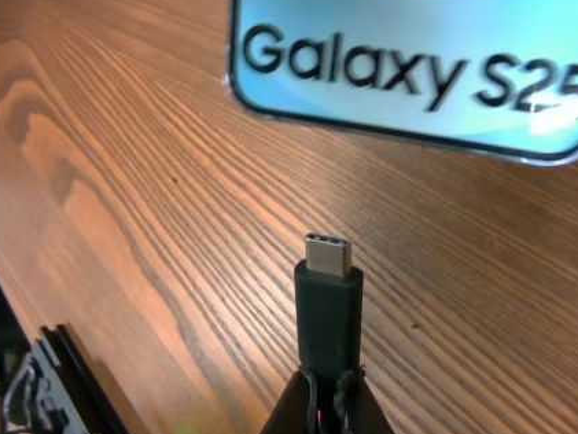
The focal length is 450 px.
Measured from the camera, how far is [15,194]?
50.0 centimetres

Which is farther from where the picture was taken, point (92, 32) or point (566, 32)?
point (92, 32)

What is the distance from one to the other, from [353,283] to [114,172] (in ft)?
1.10

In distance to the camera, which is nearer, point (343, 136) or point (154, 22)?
point (343, 136)

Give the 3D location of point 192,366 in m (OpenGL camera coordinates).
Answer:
(-0.062, -0.098, -0.297)

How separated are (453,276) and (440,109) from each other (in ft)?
0.42

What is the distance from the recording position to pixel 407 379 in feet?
0.66

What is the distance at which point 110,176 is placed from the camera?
37.9 cm

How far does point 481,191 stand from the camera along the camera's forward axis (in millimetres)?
184

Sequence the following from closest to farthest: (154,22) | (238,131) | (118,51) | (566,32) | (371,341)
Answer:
(566,32) < (371,341) < (238,131) < (154,22) < (118,51)

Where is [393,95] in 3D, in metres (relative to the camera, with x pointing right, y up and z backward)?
(0.019, 0.022, -0.080)

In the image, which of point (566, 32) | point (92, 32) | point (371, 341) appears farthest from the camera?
point (92, 32)

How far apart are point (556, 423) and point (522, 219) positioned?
8.0cm

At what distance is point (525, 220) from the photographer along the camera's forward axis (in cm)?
17.2

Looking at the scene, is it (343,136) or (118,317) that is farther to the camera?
(118,317)

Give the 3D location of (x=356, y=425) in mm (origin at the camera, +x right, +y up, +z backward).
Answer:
(10, -32, -66)

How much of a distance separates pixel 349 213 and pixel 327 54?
0.15 m

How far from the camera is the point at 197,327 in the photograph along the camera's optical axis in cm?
29.7

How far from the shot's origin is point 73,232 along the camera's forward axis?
413mm

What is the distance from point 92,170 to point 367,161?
27.2 cm

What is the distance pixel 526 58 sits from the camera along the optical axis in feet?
0.23

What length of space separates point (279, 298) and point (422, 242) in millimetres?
92

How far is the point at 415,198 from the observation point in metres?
0.20
